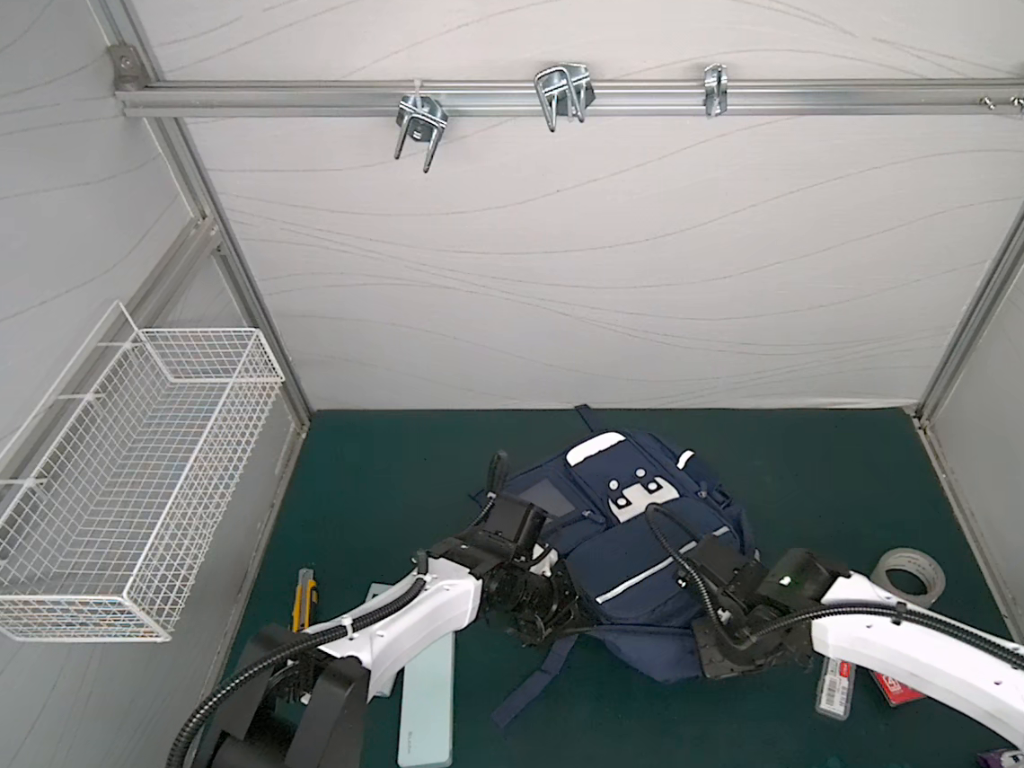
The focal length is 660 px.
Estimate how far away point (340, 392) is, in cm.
123.5
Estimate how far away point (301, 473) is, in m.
1.165
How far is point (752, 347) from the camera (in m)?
1.162
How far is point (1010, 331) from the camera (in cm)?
106.7
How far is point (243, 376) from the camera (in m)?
0.736
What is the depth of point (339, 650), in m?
0.481
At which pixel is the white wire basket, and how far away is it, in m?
(164, 425), 0.780 m
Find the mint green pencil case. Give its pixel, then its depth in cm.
(427, 734), 83.9 cm
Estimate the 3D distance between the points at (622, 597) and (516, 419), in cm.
48.0
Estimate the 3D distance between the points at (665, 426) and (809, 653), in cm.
72.3
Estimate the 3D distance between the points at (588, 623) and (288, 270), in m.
0.717
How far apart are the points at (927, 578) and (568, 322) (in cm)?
70.3
